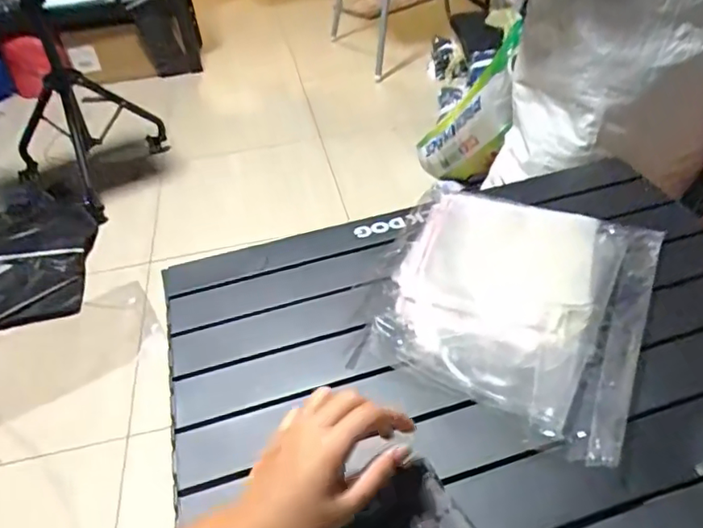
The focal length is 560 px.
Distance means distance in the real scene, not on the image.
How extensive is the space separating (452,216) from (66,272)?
105.5 cm

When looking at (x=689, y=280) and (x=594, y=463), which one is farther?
(x=689, y=280)

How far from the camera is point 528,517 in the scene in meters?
0.39

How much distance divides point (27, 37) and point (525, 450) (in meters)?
1.93

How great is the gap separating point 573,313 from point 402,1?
2.36 meters

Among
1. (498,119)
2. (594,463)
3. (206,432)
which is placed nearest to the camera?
(594,463)

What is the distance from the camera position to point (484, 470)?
1.389 feet

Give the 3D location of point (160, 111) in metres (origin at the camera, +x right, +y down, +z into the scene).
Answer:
(-0.788, -0.630, 2.327)

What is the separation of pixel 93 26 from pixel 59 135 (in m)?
0.38

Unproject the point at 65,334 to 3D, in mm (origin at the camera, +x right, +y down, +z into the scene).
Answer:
(-618, 153, 1219)

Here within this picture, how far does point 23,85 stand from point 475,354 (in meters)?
1.98

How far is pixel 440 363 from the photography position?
49.9cm

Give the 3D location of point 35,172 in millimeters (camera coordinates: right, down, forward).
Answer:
(-949, -276, 1692)

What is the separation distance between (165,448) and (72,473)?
0.549 feet

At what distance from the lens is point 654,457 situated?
41.7 cm

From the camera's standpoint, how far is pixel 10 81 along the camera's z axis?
6.357 feet

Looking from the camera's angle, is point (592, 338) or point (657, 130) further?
point (657, 130)

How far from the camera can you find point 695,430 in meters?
0.43

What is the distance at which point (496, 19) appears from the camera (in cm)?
176.5

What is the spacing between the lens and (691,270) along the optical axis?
0.56 m

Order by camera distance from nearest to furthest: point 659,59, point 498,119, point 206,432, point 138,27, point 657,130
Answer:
point 206,432
point 659,59
point 657,130
point 498,119
point 138,27

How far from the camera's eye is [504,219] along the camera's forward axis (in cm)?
61.0
